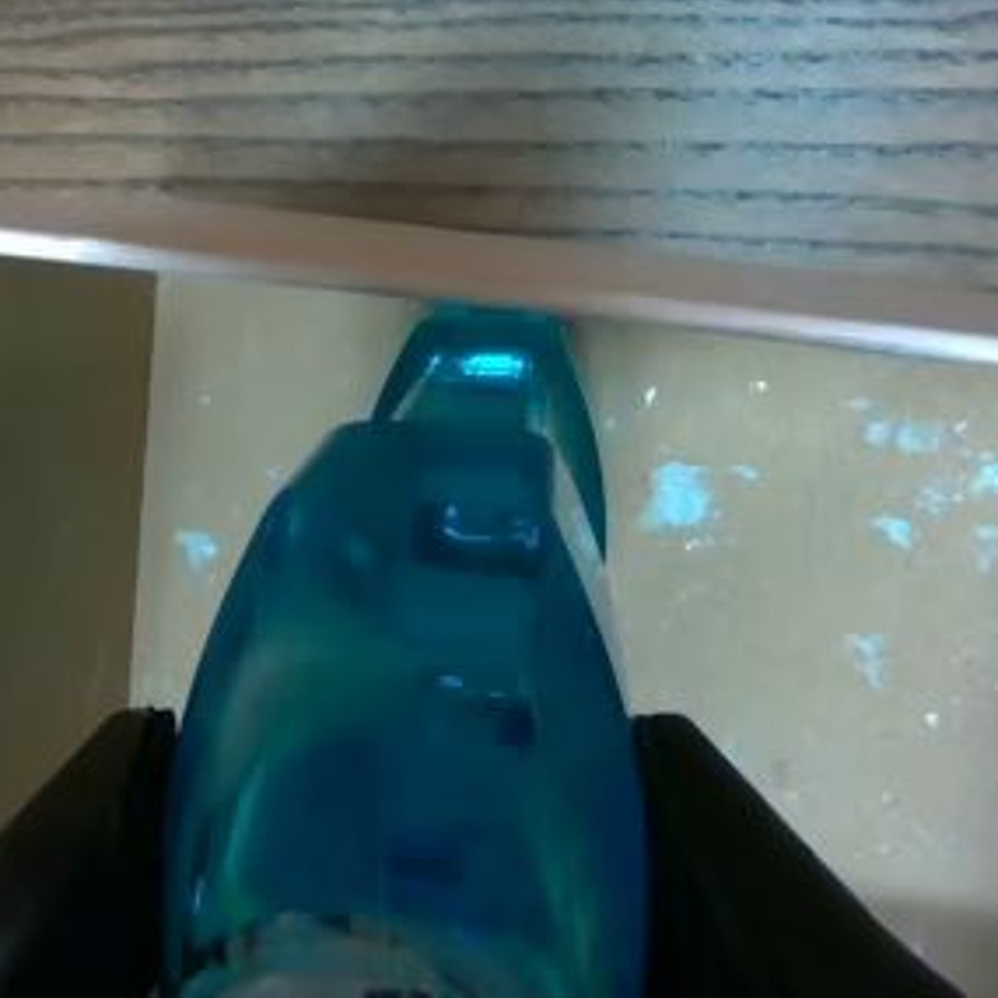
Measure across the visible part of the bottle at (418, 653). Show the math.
Real span ≈ 3.1 cm
Opposite edges: (204, 653), (607, 653)
Span in the image = 607 − 204 = 403 px
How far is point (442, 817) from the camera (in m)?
0.073
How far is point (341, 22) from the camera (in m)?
0.206
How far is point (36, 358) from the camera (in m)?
0.163
